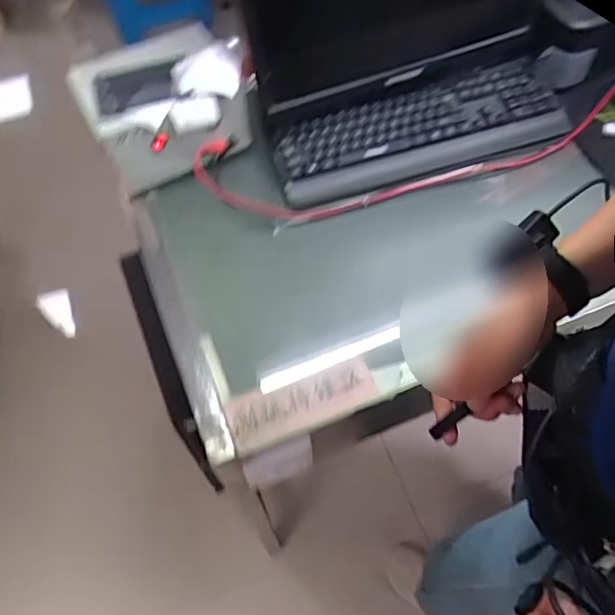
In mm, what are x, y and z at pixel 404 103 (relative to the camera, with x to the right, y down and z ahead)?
(143, -301, 851)

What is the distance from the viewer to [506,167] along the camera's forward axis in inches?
33.13

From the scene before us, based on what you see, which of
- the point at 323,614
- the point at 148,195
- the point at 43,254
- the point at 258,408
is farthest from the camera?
the point at 43,254

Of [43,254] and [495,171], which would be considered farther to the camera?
[43,254]

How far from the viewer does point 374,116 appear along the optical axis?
85.2 centimetres

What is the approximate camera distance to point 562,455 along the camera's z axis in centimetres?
48.9

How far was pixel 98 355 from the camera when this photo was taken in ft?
5.430

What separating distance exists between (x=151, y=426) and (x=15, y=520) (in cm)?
40.2

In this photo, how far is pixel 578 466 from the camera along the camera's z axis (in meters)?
0.484

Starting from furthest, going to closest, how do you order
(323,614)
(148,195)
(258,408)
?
(323,614) → (148,195) → (258,408)

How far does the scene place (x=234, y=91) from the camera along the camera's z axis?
774 millimetres

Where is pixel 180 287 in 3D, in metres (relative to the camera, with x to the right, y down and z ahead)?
(-0.174, -0.027, 0.790)

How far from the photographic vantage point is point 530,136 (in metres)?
0.859

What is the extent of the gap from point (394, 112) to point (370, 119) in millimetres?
37

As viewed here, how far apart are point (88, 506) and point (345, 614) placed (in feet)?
2.358

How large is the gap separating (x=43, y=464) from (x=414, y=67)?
1.373 meters

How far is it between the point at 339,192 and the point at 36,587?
1.234 metres

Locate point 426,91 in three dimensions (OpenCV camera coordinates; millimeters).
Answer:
(178, -321, 857)

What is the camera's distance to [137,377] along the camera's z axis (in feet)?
5.455

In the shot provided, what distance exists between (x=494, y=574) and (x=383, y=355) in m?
0.684

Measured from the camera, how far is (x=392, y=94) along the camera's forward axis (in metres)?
0.850

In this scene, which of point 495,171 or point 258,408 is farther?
point 495,171

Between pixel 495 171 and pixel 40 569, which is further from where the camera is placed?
pixel 40 569
